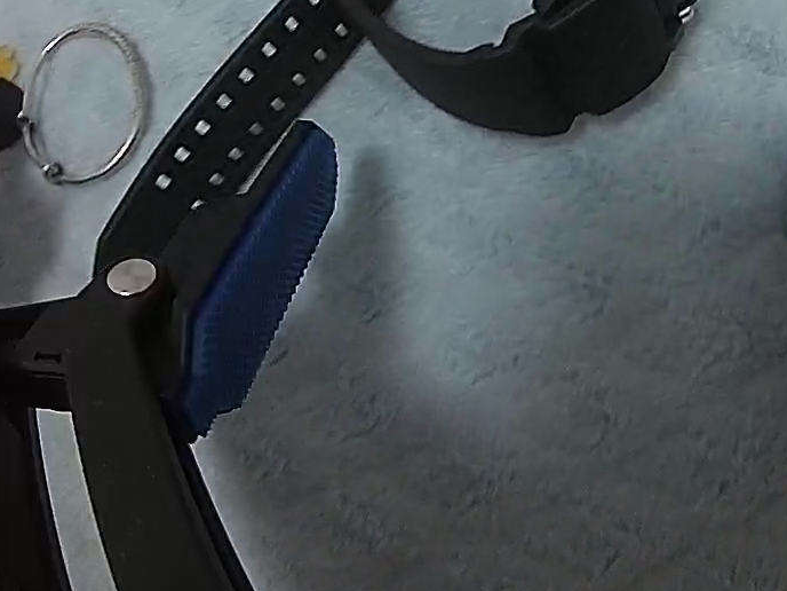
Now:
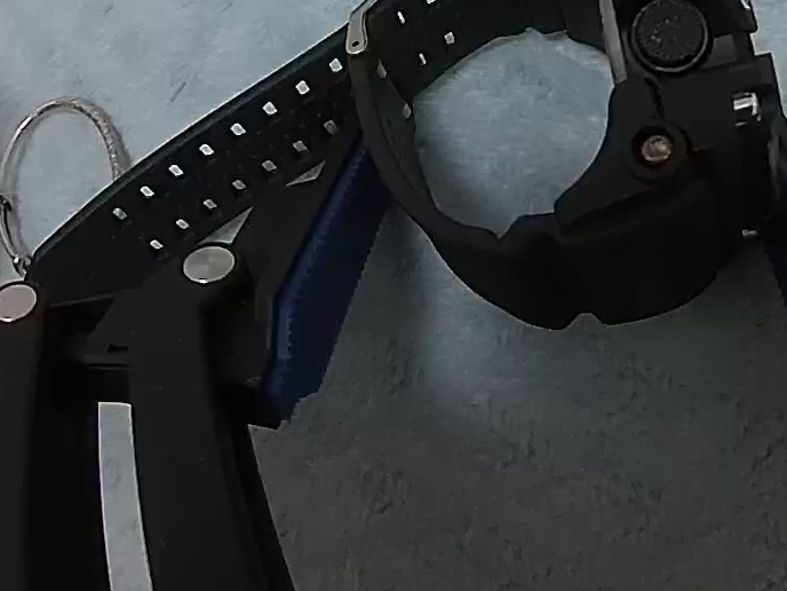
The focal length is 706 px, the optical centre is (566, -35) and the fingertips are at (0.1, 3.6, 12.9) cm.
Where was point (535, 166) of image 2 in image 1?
[492, 16]
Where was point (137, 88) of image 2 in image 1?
[154, 1]
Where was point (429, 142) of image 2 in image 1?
[405, 22]
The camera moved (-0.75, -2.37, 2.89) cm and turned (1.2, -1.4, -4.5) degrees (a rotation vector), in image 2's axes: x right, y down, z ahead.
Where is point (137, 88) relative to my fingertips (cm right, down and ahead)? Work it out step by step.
Same point in image 1: (154, 1)
Lens distortion: too large to triangulate
Depth by eye ≈ 14.0 cm
Right of the camera ≈ -9.9 cm
Down from the camera ≈ 2.9 cm
Offset = (right, down, depth) − fingertips = (-9.9, 2.9, 14.0) − (0.1, 3.6, 12.9) = (-10.0, -0.7, 1.1) cm
Between the fingers? no
